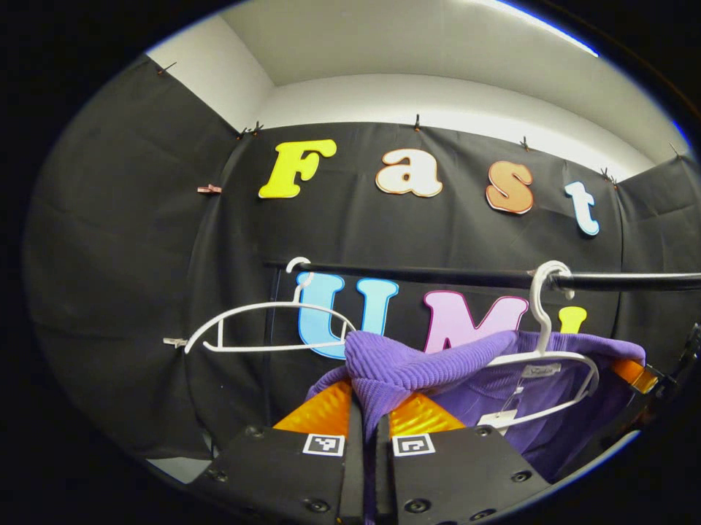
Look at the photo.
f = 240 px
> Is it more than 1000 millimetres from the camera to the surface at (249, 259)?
No
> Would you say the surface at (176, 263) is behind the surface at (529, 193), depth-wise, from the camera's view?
Yes
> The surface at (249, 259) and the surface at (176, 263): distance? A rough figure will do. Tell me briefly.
That's roughly 343 millimetres.
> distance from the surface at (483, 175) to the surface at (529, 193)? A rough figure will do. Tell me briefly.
Roughly 199 millimetres in a straight line.
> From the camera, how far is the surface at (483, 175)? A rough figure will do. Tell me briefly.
Looks like 722 millimetres.
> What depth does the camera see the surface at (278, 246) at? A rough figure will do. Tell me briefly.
About 821 millimetres from the camera.
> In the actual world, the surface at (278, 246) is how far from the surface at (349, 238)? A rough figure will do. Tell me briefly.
My estimate is 265 millimetres.
